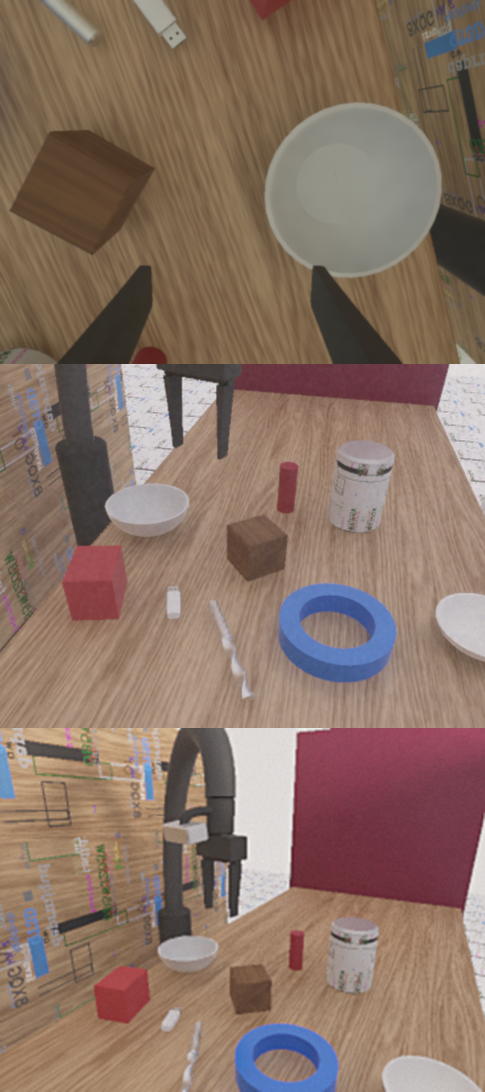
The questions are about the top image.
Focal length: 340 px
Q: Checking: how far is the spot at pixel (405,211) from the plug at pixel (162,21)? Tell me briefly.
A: 0.206 m or so.
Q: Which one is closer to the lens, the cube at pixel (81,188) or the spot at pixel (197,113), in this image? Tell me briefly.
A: The cube at pixel (81,188) is in front.
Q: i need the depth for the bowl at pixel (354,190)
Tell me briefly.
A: Estimated at 0.245 m.
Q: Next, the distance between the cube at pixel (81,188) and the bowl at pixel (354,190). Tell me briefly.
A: 0.181 m or so.
